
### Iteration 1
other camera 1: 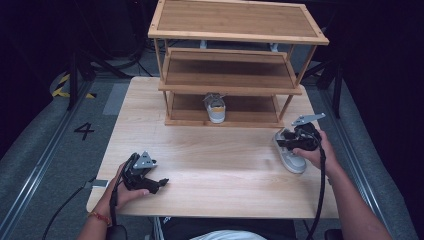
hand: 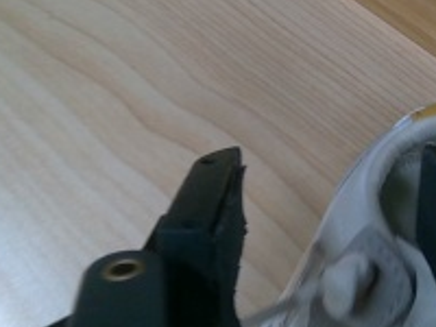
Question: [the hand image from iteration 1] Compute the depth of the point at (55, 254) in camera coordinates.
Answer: Approximately 7.0 inches


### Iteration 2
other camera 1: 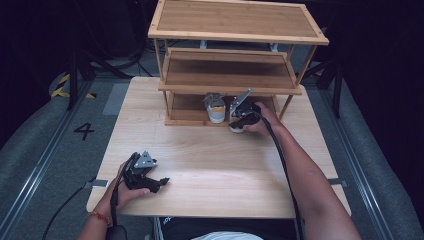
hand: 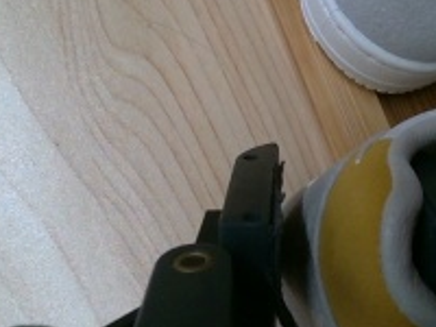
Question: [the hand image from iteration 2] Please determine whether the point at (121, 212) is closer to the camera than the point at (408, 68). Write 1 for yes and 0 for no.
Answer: 0

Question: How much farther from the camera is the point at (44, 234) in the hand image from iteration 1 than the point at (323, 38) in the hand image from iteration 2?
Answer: 1.8 inches

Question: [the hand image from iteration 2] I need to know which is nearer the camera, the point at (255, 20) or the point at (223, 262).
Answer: The point at (223, 262)

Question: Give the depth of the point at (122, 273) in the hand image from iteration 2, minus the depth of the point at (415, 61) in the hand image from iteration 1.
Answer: -1.6 inches

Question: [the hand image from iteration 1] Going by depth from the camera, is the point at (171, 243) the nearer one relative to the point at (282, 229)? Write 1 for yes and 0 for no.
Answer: 1

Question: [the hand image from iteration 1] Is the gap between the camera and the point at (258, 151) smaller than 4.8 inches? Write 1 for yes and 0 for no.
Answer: 0

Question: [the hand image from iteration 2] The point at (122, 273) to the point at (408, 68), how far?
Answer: Approximately 4.0 inches

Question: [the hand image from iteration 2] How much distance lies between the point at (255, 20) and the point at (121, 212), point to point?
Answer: Approximately 3.0 inches

